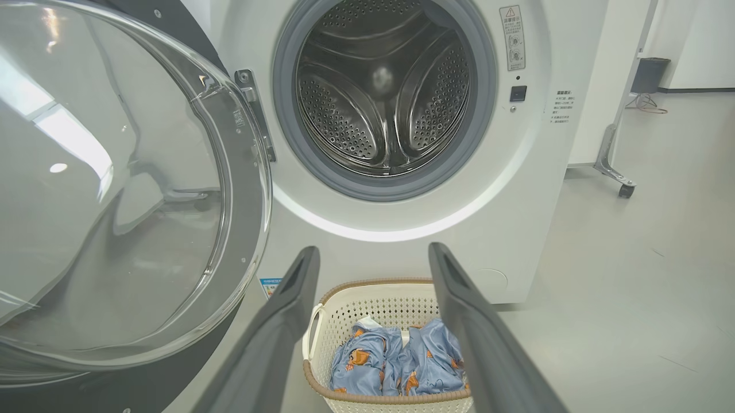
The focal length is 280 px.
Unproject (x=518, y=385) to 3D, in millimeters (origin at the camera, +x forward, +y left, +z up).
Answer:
(61, -33, -36)

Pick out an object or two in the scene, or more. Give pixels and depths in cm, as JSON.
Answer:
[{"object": "grey gasket", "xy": [286, 131], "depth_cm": 46.8}, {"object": "steel drum", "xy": [382, 97], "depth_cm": 72.8}]

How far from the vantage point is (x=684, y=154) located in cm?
131.5

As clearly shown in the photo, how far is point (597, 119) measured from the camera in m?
1.038

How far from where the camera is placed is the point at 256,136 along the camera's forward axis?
31.4 centimetres

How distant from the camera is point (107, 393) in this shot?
21.7cm

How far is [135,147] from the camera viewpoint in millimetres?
253

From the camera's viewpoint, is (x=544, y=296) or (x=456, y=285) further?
(x=544, y=296)

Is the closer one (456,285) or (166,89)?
(456,285)

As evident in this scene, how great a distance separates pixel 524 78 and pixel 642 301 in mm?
622

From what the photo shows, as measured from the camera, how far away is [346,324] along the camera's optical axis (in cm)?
59.0

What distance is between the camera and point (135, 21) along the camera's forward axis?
217 millimetres

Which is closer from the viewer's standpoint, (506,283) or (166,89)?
(166,89)

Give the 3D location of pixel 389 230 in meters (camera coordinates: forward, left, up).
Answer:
(0.557, -0.041, -0.020)

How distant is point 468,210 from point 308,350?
36.8 centimetres

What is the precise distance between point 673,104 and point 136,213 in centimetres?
340.5

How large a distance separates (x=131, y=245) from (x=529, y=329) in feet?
2.314

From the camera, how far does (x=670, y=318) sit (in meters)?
0.591
